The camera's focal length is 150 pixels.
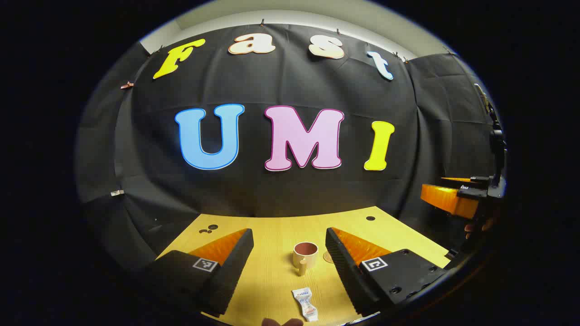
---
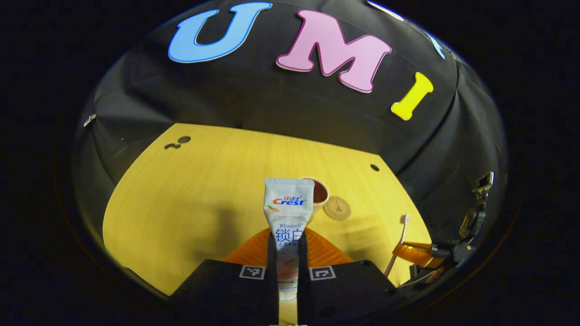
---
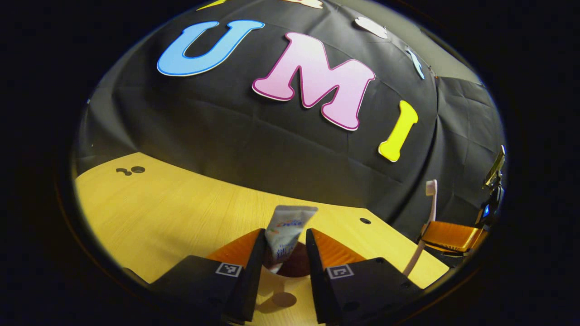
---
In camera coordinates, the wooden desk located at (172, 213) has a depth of 213mm.
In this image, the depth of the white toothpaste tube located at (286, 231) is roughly 116mm.
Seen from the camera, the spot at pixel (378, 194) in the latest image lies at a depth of 589mm.
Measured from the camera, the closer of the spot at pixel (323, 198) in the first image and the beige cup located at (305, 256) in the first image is the beige cup located at (305, 256) in the first image.
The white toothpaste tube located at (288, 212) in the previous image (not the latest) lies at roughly 127mm from the camera.
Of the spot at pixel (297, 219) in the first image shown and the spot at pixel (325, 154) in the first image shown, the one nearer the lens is the spot at pixel (325, 154) in the first image shown.
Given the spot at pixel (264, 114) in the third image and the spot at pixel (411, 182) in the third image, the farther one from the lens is the spot at pixel (411, 182) in the third image.
